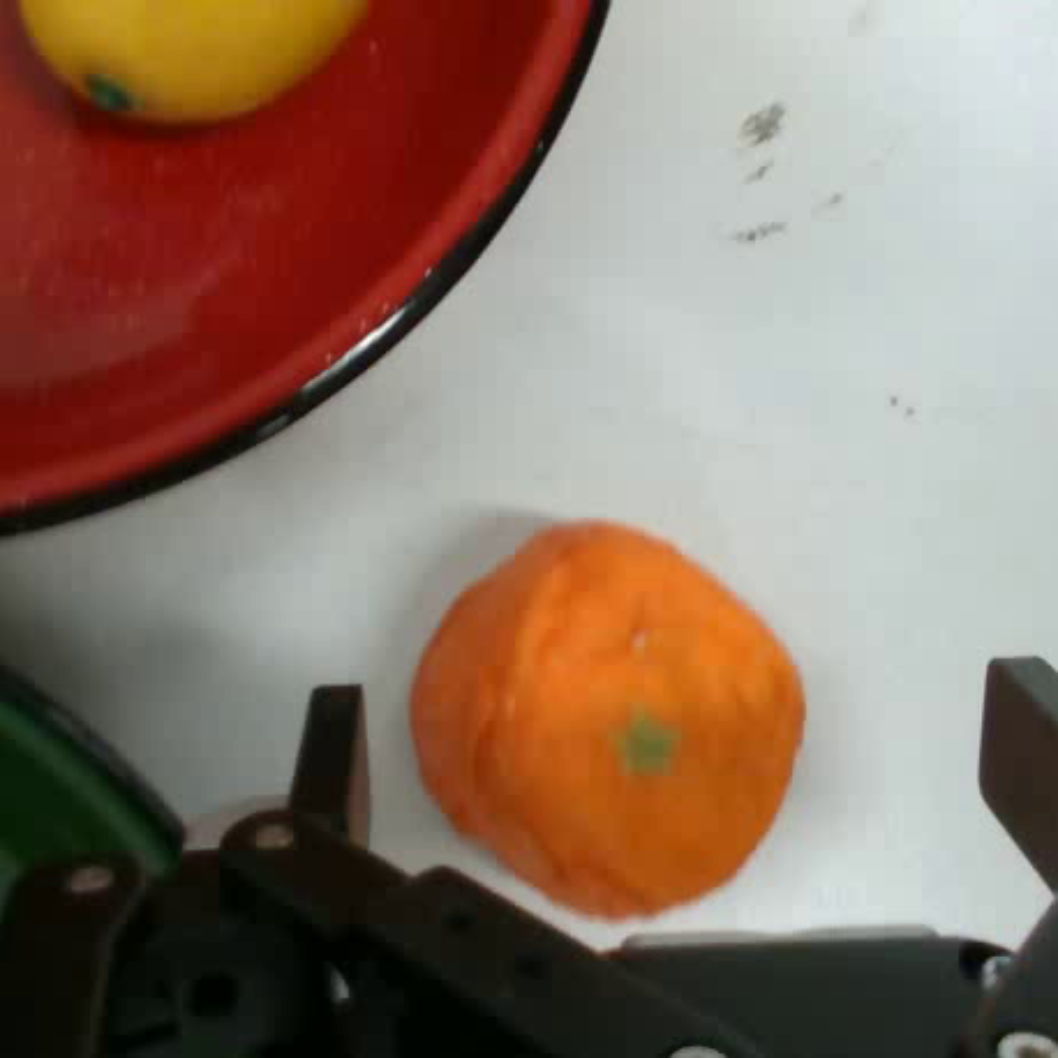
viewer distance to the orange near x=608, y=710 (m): 0.216
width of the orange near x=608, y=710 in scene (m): 0.064
